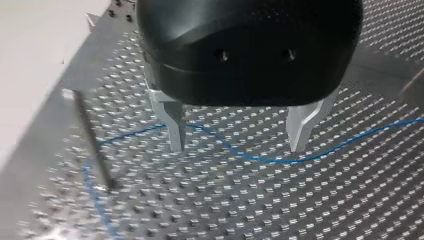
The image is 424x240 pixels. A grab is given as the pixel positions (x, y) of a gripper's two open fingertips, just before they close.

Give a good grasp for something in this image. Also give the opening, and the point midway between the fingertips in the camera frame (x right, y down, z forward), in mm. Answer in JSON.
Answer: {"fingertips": [[68, 139], [105, 125]], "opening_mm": 33, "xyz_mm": [-116, 2, 277]}

